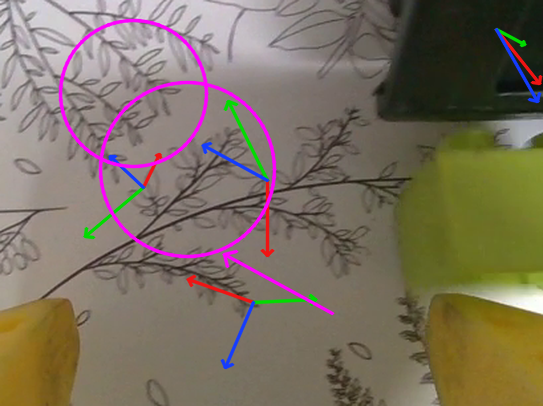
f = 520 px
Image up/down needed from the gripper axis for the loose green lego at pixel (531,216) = Up
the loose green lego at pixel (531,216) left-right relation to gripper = Right
